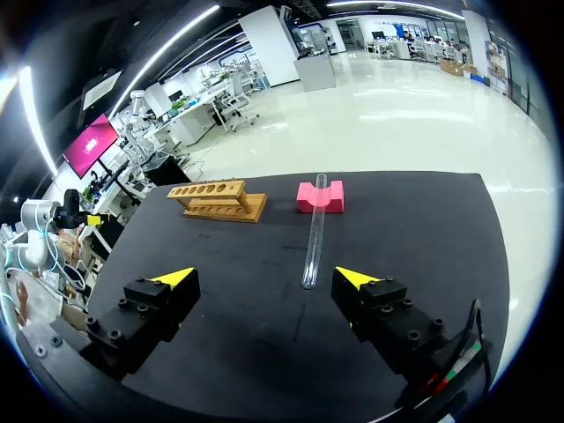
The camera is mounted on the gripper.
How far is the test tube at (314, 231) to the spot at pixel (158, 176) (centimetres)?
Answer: 226 centimetres
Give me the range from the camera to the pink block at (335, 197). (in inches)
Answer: 12 inches
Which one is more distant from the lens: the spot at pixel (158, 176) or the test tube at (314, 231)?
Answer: The spot at pixel (158, 176)
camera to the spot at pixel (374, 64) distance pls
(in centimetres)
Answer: 332 centimetres
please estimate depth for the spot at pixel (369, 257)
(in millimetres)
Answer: 240 millimetres
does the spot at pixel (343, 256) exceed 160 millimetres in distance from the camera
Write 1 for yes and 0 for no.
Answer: 1
